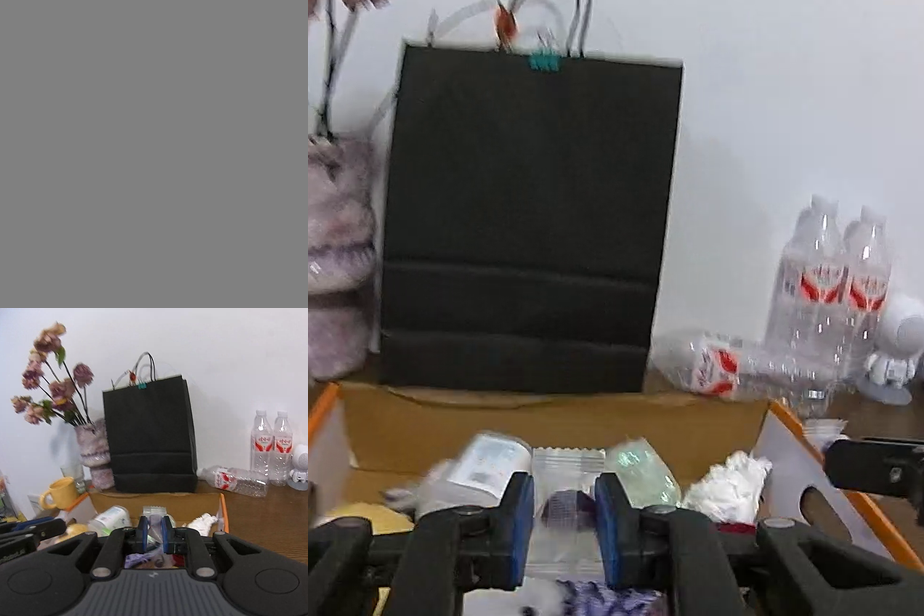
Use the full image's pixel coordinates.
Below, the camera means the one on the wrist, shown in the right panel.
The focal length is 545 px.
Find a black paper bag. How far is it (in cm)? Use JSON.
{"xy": [530, 215], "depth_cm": 46.4}
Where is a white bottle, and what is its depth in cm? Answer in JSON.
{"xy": [490, 458], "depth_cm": 30.5}
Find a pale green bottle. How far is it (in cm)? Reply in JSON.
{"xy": [643, 466], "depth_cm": 31.6}
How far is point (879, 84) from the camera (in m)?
0.520
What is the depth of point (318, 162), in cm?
42.6
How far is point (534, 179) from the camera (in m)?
0.454
